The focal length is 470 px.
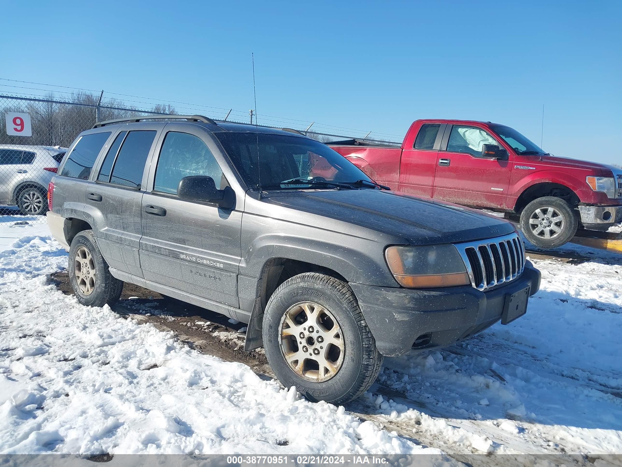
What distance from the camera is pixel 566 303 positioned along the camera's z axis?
5.26m

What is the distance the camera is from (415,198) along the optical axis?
12.8ft

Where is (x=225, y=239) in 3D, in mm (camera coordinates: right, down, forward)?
(-613, 44, 3395)

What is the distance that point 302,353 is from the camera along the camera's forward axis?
9.96ft

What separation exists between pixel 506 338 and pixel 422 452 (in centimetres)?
226

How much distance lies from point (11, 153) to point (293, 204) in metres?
10.1

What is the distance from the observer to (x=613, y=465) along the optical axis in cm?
252

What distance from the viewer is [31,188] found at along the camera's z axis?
35.1ft

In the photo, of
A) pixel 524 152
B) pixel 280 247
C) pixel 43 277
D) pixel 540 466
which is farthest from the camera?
pixel 524 152

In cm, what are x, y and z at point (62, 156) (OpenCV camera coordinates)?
(-595, -183, 1127)

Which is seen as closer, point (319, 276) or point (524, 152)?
point (319, 276)

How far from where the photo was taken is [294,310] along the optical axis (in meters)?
3.06

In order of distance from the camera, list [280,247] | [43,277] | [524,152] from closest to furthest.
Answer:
[280,247]
[43,277]
[524,152]

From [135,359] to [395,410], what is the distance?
1932 millimetres

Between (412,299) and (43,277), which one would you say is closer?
(412,299)

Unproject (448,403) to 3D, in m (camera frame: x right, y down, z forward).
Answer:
(0.91, 1.13, 3.13)

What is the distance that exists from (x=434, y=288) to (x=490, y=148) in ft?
18.3

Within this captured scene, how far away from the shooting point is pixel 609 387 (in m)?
3.49

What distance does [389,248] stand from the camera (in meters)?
2.71

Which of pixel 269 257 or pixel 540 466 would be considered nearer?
pixel 540 466

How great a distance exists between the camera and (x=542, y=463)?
2.51m

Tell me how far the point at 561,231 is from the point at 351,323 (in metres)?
5.85

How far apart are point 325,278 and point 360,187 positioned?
1.34 metres
